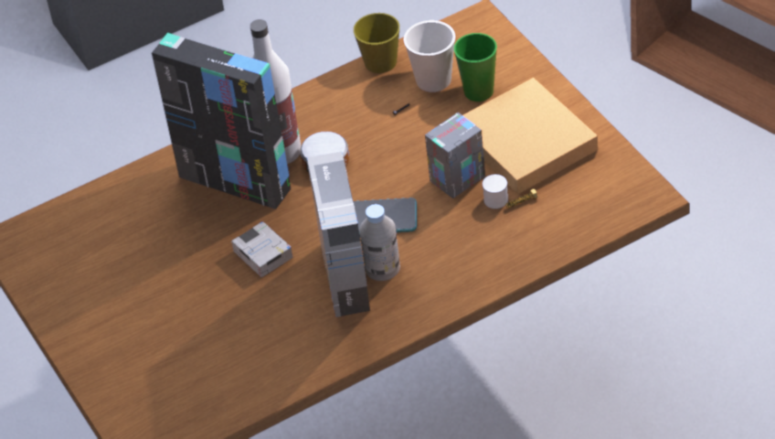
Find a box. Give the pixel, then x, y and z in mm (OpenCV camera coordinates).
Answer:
[338, 233], at (-78, 23, 3600)

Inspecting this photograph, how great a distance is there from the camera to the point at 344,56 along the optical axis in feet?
17.033

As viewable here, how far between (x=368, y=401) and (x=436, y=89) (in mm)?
730

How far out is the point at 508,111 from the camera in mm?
3992

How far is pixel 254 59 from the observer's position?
3.747 m

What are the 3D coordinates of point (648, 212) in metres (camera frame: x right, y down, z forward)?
(0.447, -0.012, 3.843)

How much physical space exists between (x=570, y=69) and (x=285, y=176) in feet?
4.405

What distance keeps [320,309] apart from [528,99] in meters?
0.574

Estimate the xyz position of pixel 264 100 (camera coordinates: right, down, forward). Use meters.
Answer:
(-0.206, -0.200, 3.761)

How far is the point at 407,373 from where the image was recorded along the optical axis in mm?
4525

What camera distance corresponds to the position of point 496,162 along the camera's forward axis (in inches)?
154.11

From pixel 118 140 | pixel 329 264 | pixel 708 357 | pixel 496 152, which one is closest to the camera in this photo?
pixel 329 264

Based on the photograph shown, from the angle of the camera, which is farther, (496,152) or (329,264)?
(496,152)

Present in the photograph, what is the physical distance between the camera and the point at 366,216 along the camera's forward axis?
12.173 feet

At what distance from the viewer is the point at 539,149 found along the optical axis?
392.0 centimetres

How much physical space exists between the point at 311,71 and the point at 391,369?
917 mm

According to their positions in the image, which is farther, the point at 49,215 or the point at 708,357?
the point at 708,357

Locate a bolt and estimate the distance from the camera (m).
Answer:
[523,198], 3.876 m

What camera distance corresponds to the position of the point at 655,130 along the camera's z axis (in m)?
4.936
